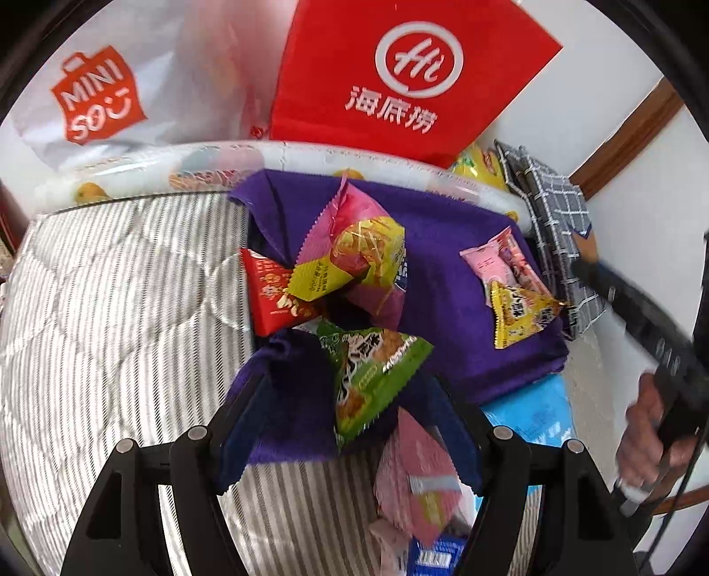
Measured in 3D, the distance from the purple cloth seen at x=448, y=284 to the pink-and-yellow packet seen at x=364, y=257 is 0.131 m.
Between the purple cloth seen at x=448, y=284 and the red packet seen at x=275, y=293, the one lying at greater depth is the purple cloth.
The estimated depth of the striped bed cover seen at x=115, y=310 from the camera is 0.148 m.
